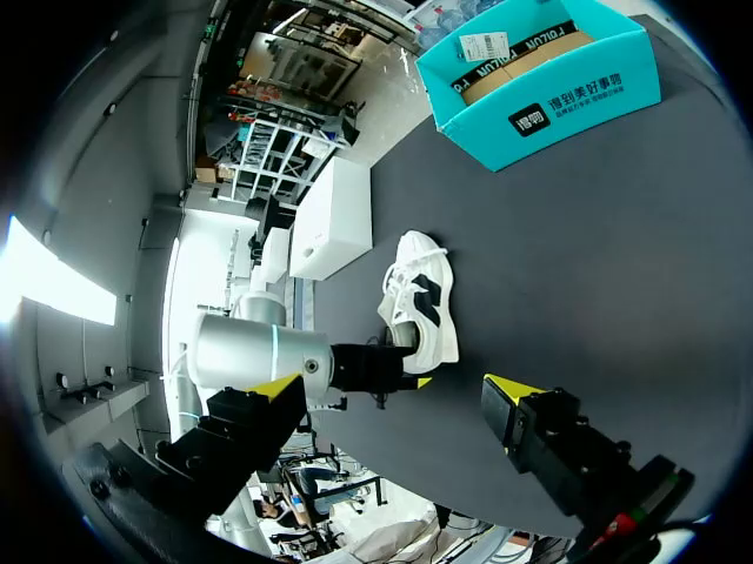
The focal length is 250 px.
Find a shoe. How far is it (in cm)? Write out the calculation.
Pixel: (417, 284)
Edge pixels: (380, 304), (449, 299)
Apparent span = sqrt((449 - 380)**2 + (304 - 299)**2) = 69 px
Real span ~ 12.9 cm
Depth = focal length * real span / apparent span = 250 * 12.9 / 69 = 46.7 cm
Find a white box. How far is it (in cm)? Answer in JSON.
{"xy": [333, 216], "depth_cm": 63.4}
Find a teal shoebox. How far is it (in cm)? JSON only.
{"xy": [498, 129], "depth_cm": 29.6}
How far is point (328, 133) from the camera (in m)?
2.919
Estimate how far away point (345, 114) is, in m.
2.898
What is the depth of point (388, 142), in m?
2.225
